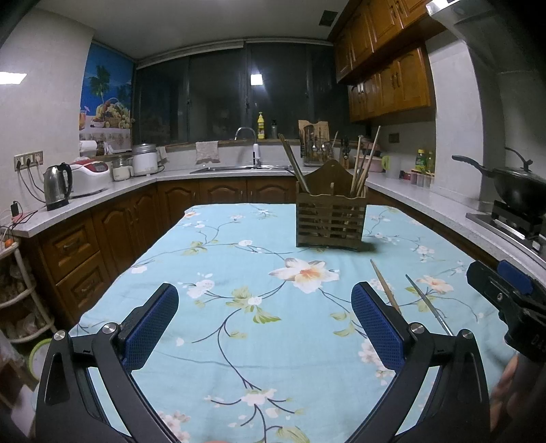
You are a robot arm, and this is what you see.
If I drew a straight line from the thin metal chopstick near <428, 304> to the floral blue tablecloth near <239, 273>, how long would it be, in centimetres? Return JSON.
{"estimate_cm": 32.0}
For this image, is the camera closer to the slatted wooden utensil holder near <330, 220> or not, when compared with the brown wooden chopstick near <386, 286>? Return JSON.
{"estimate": false}
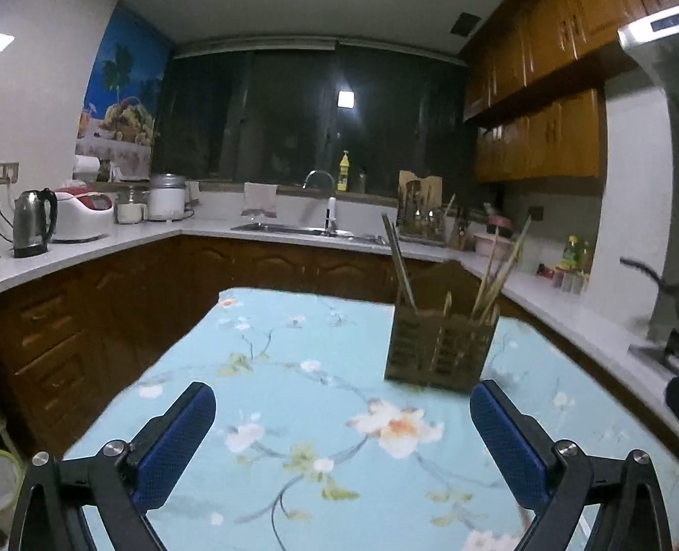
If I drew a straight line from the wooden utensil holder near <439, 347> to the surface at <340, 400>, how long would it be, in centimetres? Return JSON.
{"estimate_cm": 15.4}
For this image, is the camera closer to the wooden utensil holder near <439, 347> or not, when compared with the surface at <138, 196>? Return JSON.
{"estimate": true}
